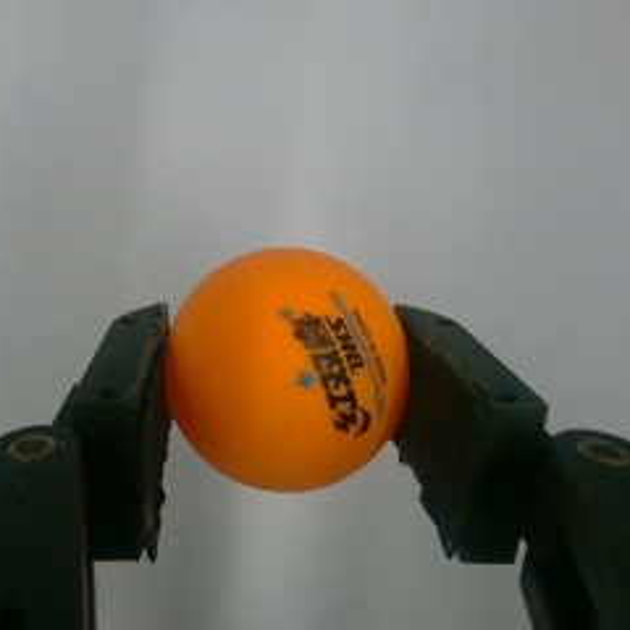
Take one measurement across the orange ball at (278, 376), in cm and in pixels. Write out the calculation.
Physical span ≈ 3.4 cm
Opposite edges: (200, 455), (371, 284)
Span in pixels = √((371 − 200)² + (455 − 284)²) = 242 px
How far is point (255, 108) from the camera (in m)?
0.200
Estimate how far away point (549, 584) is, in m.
0.065
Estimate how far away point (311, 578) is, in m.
0.193
